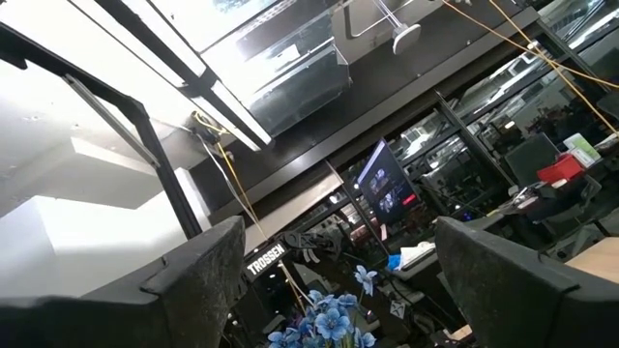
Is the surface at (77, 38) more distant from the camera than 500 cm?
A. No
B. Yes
A. No
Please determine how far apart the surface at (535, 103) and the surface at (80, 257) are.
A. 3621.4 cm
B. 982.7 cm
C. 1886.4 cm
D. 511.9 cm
D. 511.9 cm
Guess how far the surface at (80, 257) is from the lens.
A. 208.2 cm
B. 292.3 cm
B. 292.3 cm
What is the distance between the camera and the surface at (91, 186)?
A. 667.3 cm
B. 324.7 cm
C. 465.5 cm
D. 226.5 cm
B. 324.7 cm
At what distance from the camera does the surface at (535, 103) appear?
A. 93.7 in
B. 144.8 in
B. 144.8 in
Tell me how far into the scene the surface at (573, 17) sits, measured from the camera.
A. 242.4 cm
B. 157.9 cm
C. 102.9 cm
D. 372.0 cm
D. 372.0 cm
